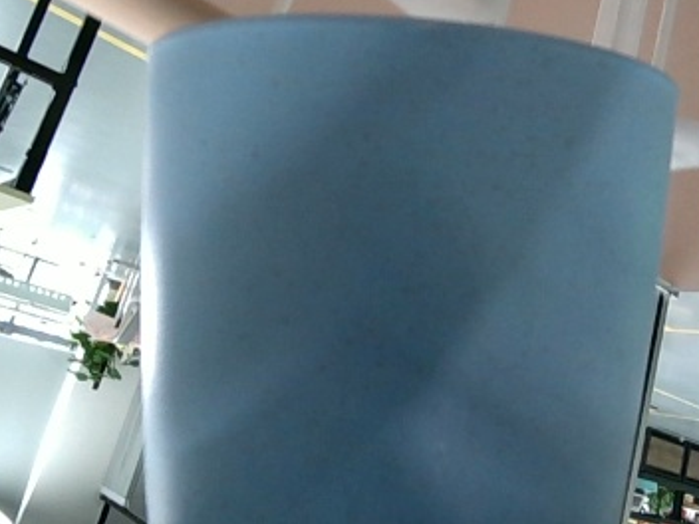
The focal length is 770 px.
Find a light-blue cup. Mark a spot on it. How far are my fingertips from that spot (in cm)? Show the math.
Where the fingertips would meet: pixel (400, 521), depth ≈ 16.4 cm
Light-blue cup: pixel (404, 364), depth ≈ 8.7 cm
Ahead = object depth − fingertip depth = 8.7 − 16.4 = -7.7 cm
Right of the fingertips ≈ 0.5 cm
Down from the fingertips ≈ -4.7 cm
Total distance = √(ahead² + right² + down²) = √((-7.7)² + 0.5² + (-4.7)²) = 9.0 cm
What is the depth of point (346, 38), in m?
0.08
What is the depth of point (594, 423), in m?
0.10
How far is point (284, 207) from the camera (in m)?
0.09
